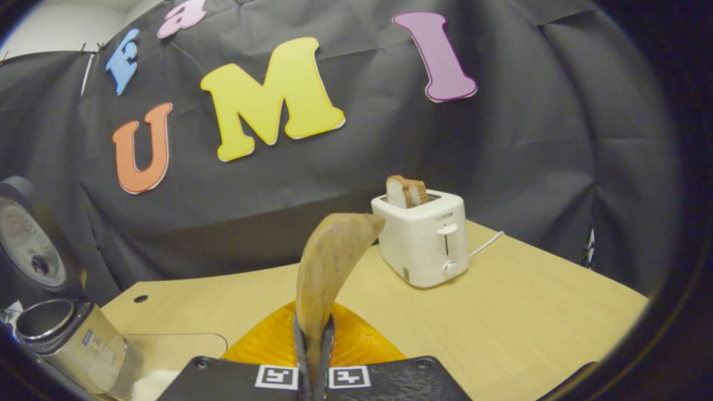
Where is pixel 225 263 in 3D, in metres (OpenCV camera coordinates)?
(-0.371, 0.208, 0.629)

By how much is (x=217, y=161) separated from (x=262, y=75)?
0.287 metres

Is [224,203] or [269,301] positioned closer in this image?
[269,301]

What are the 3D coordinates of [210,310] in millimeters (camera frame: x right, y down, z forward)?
(-310, 276, 430)

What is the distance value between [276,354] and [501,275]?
1.467 ft

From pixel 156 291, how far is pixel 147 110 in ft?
2.234

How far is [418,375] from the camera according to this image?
0.064 metres

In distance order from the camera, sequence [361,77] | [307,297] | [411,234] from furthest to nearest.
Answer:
[361,77] > [411,234] > [307,297]

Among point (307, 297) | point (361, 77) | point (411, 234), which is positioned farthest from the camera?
point (361, 77)

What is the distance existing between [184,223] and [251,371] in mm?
701

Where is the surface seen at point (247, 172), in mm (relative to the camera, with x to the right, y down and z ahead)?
(-267, -82, 578)

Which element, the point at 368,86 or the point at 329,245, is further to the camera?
the point at 368,86

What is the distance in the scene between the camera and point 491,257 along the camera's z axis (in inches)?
18.17

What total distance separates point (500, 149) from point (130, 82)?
4.127ft

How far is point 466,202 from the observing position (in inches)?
24.92

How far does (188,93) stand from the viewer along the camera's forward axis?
1.808 feet

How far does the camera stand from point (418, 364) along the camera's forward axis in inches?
2.77

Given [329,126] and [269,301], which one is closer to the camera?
[269,301]

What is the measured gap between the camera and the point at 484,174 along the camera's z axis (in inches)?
23.84

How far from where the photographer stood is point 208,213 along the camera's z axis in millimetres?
589

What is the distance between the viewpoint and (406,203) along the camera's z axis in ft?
1.511

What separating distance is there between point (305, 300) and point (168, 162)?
28.85 inches

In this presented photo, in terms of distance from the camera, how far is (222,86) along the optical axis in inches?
21.47
